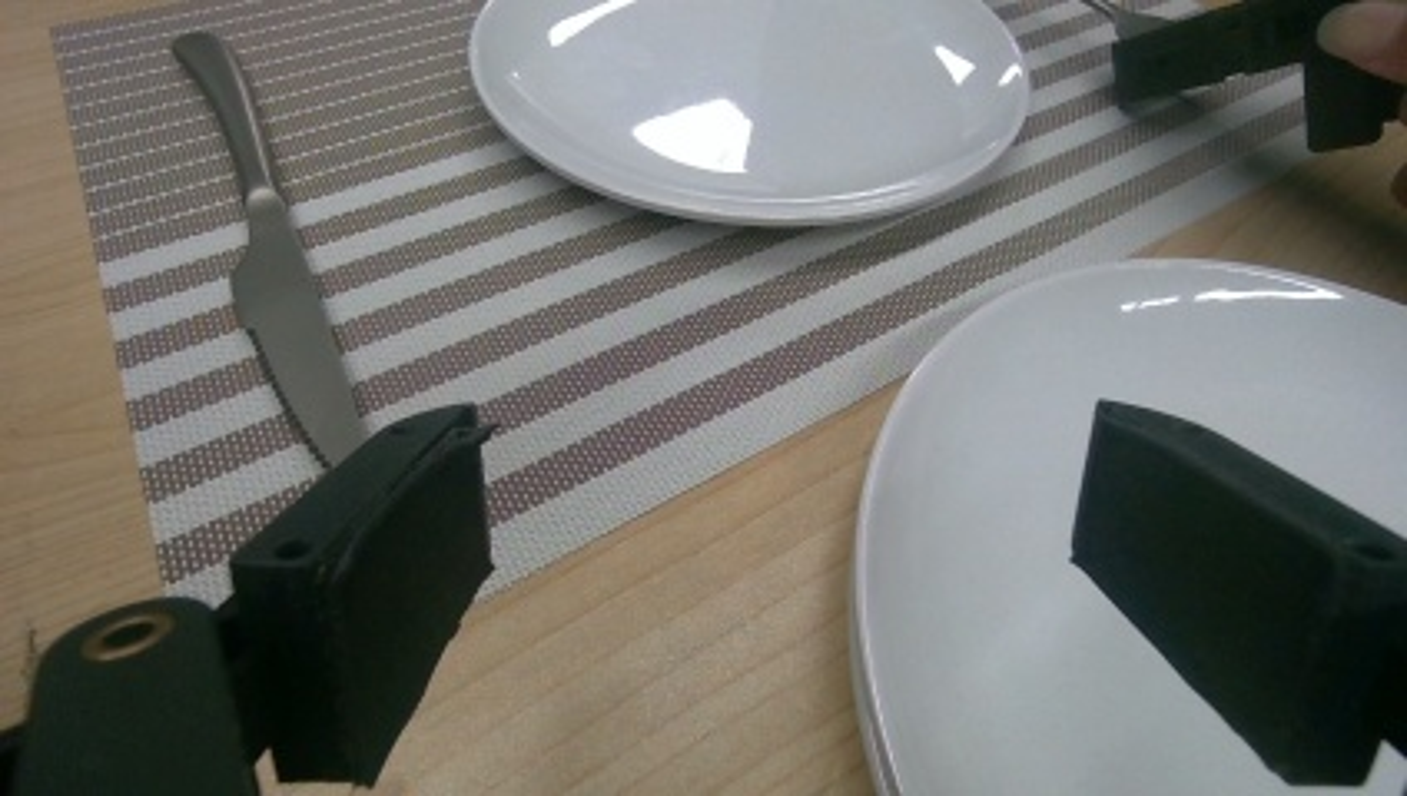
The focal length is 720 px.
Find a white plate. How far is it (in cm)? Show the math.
Location: (741, 111)
Edges: (492, 112), (1023, 112)
Size in the image = 1023 − 492 = 531 px
Real size ≈ 17.6 cm
Distance from the camera = focal length × real size ÷ size in the image = 720 × 17.6 ÷ 531 = 23.9 cm
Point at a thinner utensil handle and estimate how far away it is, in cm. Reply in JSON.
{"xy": [204, 54], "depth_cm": 26.0}
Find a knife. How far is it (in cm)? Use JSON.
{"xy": [280, 313], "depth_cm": 19.3}
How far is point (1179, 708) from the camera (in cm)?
14.4
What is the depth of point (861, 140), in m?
0.251
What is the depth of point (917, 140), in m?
0.250
